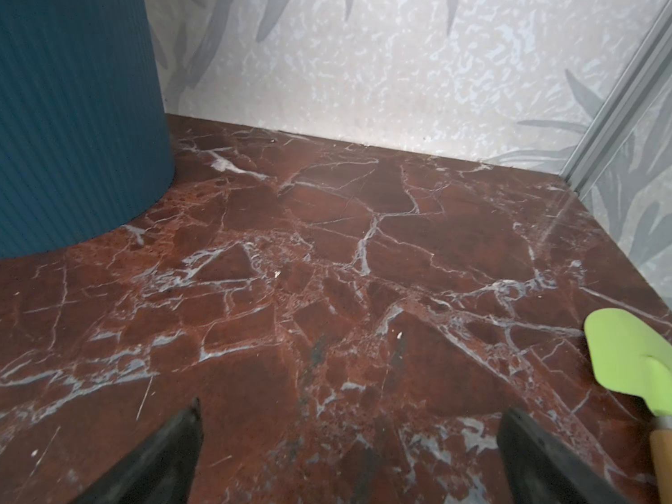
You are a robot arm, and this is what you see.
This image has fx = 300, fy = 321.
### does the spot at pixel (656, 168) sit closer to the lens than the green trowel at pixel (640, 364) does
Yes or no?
No

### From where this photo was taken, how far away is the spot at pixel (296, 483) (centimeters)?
15.0 cm

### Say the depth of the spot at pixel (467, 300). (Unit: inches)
9.5 in

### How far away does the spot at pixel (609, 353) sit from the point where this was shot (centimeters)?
20.9 cm

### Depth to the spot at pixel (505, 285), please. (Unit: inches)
10.1 in

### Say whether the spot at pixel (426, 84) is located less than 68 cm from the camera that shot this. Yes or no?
Yes

